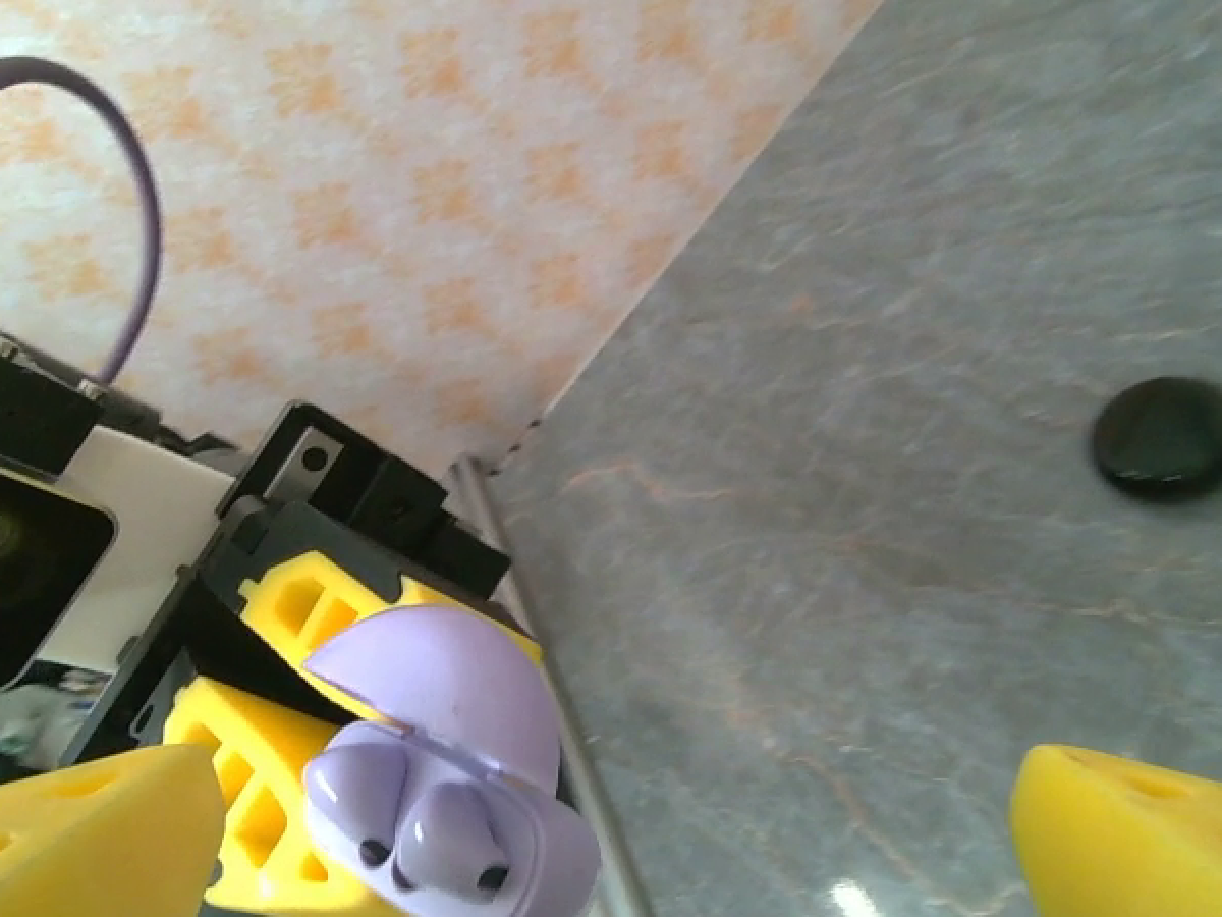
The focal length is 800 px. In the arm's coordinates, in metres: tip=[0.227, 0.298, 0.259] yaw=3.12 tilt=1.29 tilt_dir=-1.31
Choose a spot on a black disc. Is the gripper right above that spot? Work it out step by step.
Black disc: at (1170, 433)
Spot straight below the gripper: below the image
Gap right in the image ≈ 0.068 m
Gap up in the image ≈ 0.166 m
Image right, in the arm's axes = (cos(yaw), sin(yaw)) = (cos(3.12), sin(3.12)) = (-1.000, 0.022)
Image up, in the arm's axes = (-sin(yaw), cos(yaw)) = (-0.022, -1.000)
Move = gap right × image right + gap up × image up = 0.068 × (-1.000, 0.022) + 0.166 × (-0.022, -1.000) = (-0.072, -0.165) m
New position = tip + move = (0.227, 0.298) + (-0.072, -0.165) = (0.155, 0.133) m
Length of the move = √((-0.072)² + (-0.165)²) = 0.180 m
Lined up (within 0.02 m)? 0.180 ≥ 0.02, so no
